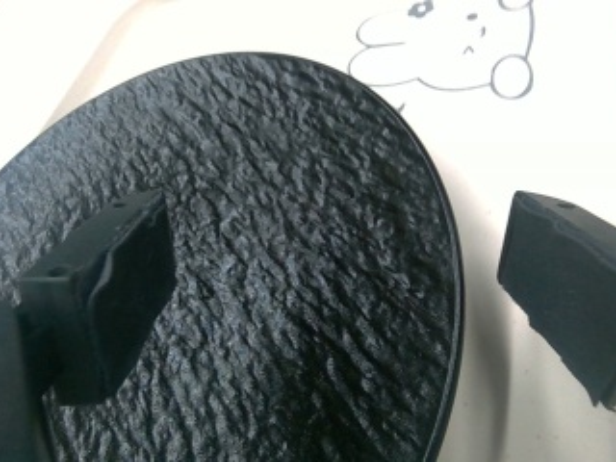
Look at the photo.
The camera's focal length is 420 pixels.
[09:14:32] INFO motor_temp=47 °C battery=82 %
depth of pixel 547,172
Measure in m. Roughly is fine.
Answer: 0.13
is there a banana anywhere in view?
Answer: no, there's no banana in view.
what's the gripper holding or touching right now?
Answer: it doesn't look like it's gripping anything, though one finger is over the round black thing.
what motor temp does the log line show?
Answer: the motor temp is 47 °C.
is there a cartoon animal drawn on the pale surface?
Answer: yes, near the top
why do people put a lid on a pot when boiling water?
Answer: it traps heat so the water boils faster.
